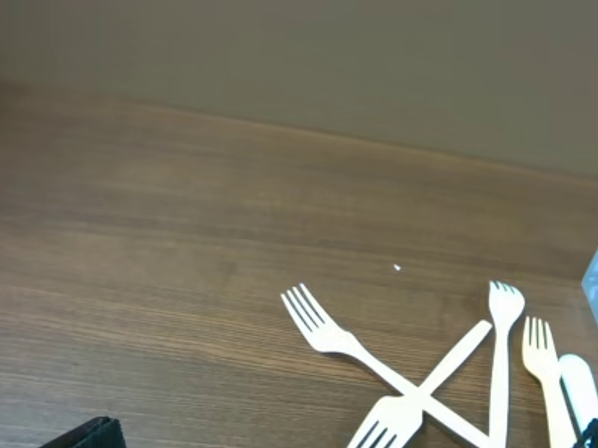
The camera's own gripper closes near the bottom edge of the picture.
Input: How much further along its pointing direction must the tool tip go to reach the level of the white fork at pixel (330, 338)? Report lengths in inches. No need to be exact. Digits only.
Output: 8
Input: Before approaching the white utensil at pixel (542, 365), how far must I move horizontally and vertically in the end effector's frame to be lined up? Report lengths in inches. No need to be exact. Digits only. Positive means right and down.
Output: (5, 5)
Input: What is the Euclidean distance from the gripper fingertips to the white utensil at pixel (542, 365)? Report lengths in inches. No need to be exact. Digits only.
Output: 11
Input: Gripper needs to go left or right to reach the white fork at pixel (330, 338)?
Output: left
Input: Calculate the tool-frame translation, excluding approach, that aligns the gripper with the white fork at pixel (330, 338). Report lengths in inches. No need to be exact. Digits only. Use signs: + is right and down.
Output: (-1, 4)
